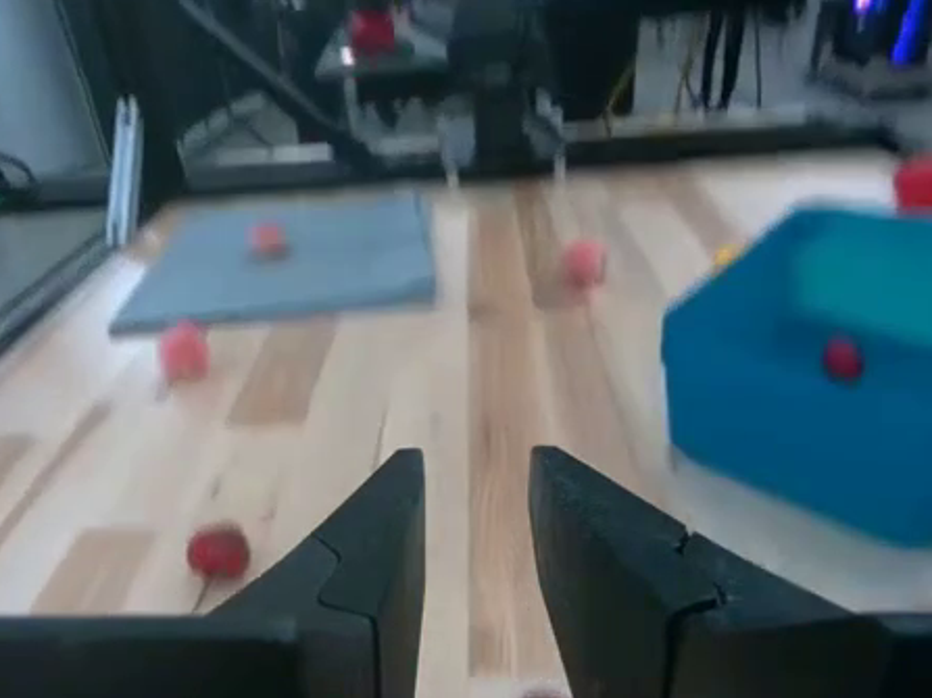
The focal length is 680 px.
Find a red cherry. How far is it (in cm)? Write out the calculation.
Location: (217, 542)
Endpoints: (186, 551), (249, 551)
Span in pixels = 249 - 186 = 63 px
Real span ≈ 2.4 cm
Depth = focal length · real span / span in pixels = 680 · 2.4 / 63 = 25.9 cm
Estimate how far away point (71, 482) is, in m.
0.34
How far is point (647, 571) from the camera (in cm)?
6.5
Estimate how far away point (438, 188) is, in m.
0.68
